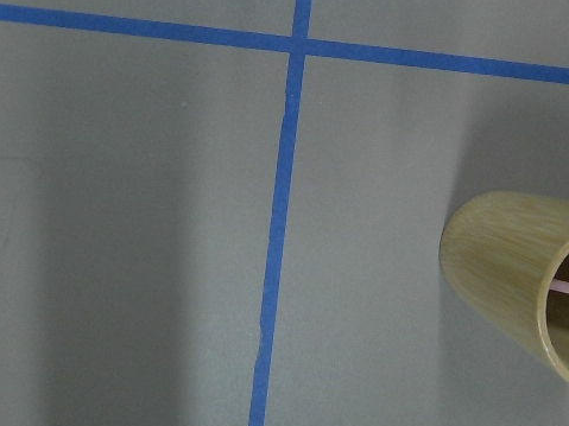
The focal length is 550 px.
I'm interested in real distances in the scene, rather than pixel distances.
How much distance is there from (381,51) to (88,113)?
0.613ft

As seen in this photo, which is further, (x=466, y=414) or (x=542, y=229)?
(x=466, y=414)

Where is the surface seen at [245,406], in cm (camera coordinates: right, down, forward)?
(-2.6, 12.6, 36.6)

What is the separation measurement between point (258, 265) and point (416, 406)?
14.1cm

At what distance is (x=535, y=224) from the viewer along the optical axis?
266 mm

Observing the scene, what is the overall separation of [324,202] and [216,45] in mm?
119

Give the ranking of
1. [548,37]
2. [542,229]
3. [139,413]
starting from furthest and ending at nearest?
1. [139,413]
2. [548,37]
3. [542,229]

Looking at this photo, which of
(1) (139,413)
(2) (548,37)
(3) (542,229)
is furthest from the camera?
(1) (139,413)

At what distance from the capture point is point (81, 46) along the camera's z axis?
334 millimetres

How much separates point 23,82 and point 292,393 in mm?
261

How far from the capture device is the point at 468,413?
1.216 feet

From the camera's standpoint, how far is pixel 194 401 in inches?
14.34

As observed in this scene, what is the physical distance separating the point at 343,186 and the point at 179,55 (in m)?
0.132

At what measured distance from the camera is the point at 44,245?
349mm

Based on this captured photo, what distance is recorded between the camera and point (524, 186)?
0.353 meters

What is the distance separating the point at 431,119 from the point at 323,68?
7.6 cm

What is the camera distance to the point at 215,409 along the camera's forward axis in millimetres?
365

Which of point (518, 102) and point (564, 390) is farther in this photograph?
point (564, 390)

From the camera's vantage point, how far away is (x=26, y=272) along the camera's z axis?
1.150 ft

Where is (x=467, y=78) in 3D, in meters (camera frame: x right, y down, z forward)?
(0.116, -0.085, 0.343)

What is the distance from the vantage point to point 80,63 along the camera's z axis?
0.335 metres

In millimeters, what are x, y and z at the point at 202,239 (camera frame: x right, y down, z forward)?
(-52, 17, 351)

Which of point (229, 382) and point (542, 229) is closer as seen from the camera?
point (542, 229)
